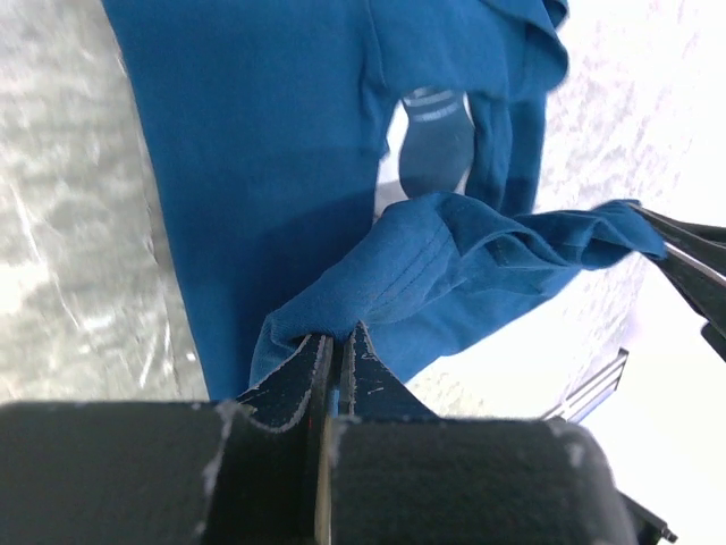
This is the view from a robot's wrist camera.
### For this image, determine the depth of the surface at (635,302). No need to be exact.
Around 0.60 m

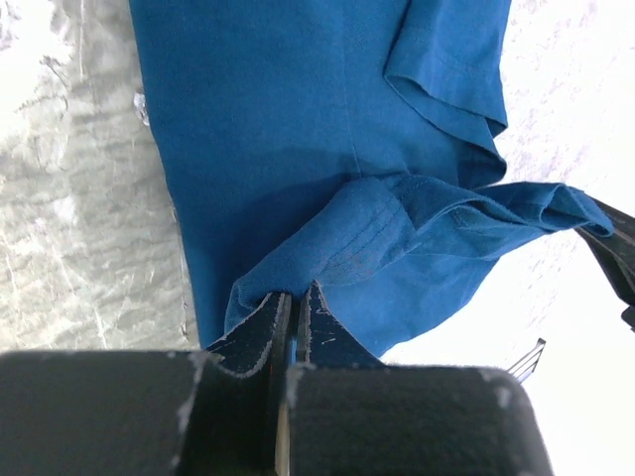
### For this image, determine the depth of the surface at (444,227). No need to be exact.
Around 0.21 m

